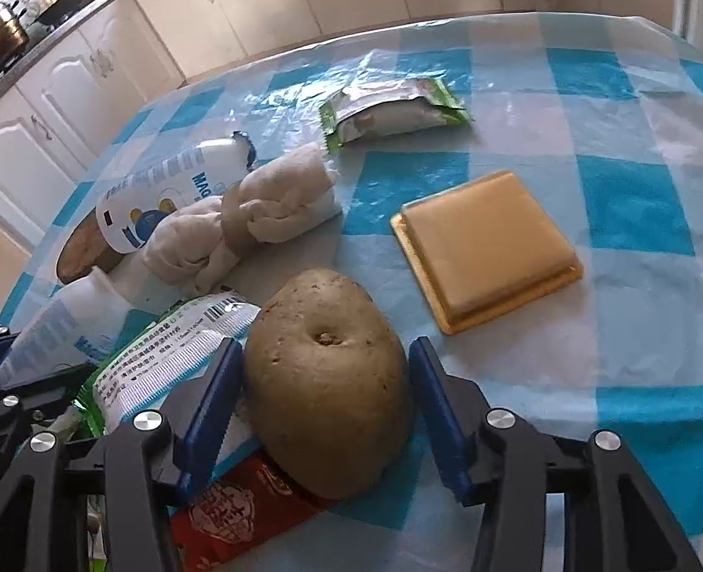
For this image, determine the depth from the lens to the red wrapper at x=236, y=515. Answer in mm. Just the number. 107
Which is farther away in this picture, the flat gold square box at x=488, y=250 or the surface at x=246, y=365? flat gold square box at x=488, y=250
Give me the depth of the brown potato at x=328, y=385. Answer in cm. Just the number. 10
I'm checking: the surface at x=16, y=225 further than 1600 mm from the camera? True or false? false
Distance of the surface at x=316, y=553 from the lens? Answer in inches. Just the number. 4
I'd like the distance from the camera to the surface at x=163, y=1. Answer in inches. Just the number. 50
